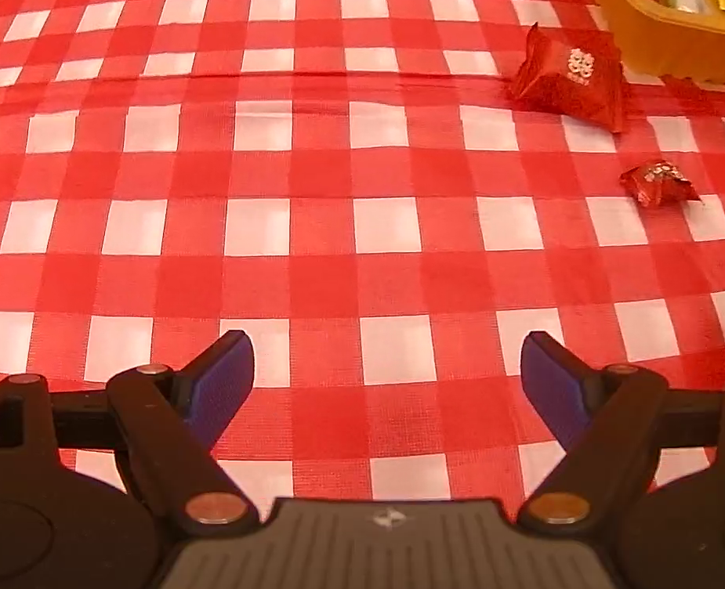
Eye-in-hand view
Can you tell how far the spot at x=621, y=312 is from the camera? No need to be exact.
Looks like 22 cm.
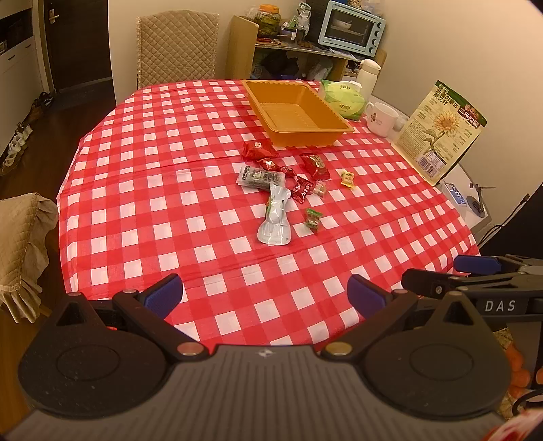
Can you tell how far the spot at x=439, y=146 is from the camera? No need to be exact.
Looks like 51 cm.
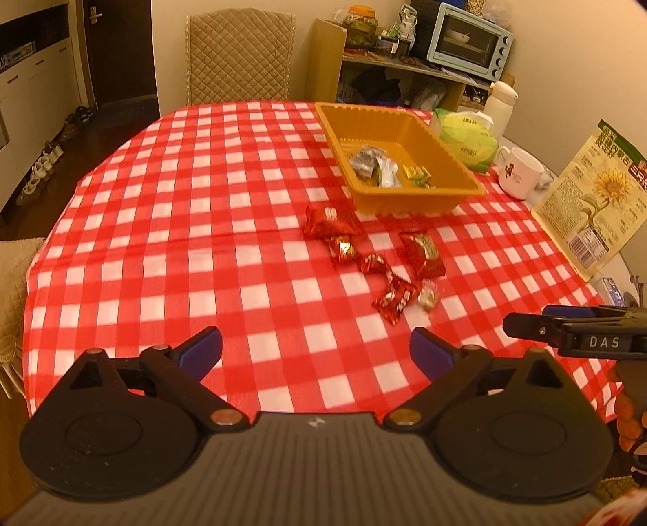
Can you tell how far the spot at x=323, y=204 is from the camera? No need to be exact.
Looks like 40 cm.
